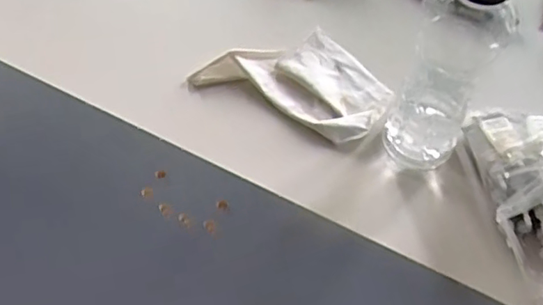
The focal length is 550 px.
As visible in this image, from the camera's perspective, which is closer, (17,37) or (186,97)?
(186,97)

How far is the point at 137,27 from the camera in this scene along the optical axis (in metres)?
0.809

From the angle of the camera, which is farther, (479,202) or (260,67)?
(260,67)

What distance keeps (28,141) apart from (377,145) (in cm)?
35.5

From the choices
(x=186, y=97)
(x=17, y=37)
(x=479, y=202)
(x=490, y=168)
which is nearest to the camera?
(x=490, y=168)

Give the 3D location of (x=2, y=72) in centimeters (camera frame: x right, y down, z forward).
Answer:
(-28.5, -8.4, 58.1)

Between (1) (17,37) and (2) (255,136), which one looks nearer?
(2) (255,136)

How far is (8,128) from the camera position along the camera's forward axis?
56.2 cm

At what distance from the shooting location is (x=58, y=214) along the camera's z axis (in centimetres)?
52.7

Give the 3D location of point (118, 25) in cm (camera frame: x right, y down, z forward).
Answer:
(-22.2, -18.5, 79.8)

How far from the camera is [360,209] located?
509mm

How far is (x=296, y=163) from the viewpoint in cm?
53.7

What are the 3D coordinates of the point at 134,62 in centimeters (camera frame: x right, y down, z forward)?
(-20.5, -13.5, 82.3)

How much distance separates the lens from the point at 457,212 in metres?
0.519

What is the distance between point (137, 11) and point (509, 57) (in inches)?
19.56

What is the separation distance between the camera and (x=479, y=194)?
0.529 metres

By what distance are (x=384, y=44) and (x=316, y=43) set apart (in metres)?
0.133

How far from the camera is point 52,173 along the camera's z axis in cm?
54.3

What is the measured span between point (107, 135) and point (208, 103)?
0.111 meters

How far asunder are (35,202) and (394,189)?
1.139 feet

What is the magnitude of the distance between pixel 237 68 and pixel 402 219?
0.239 m

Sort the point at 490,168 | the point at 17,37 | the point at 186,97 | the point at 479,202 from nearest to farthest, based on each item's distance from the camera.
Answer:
the point at 490,168
the point at 479,202
the point at 186,97
the point at 17,37

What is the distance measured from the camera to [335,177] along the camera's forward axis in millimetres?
534
